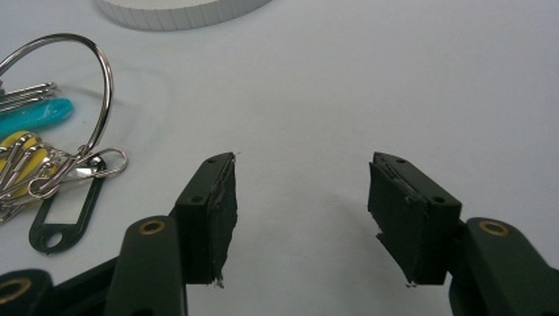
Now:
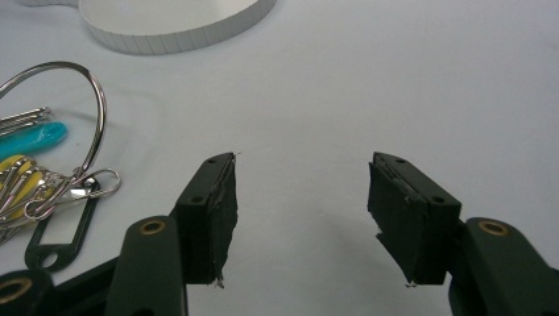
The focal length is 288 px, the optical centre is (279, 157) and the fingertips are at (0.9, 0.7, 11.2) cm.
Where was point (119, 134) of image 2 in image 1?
[126, 113]
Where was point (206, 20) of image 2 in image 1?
out of view
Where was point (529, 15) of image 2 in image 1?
out of view
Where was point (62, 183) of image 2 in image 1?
[67, 161]
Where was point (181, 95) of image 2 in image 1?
[191, 74]
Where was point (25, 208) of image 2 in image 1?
[29, 186]
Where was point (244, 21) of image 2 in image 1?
out of view
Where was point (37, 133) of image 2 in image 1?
[43, 109]
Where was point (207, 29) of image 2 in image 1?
[219, 4]
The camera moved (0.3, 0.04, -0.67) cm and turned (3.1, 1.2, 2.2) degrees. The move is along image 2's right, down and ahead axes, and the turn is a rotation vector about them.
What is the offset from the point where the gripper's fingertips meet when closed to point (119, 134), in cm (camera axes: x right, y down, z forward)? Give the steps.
Match in image 1: (126, 113)
Lens distortion: small
With the camera's turn undone = (126, 113) rotated by (-3.1, -1.2, -2.2) degrees = (118, 134)
Disparity in x = 118 - 119 = -1 px, too small to triangulate
Estimated depth: about 16.6 cm
Right of the camera = (x - centre x) * depth / focal length = (119 - 279) * 16.6 / 288 = -9.2 cm
Down from the camera = (y - centre y) * depth / focal length = (134 - 157) * 16.6 / 288 = -1.3 cm
From the fingertips = (right, down, depth) - fingertips = (-9.2, -1.3, 16.6) - (0.9, 0.7, 11.2) = (-10.1, -2.0, 5.4) cm
Between the fingers? no
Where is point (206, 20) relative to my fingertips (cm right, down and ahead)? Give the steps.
Match in image 1: out of view, so can't triangulate
Estimated depth: about 20.7 cm
Right of the camera: about -5.3 cm
Down from the camera: about -10.0 cm
From the fingertips = (right, down, depth) - fingertips = (-5.3, -10.0, 20.7) - (0.9, 0.7, 11.2) = (-6.2, -10.7, 9.5) cm
Between the fingers? no
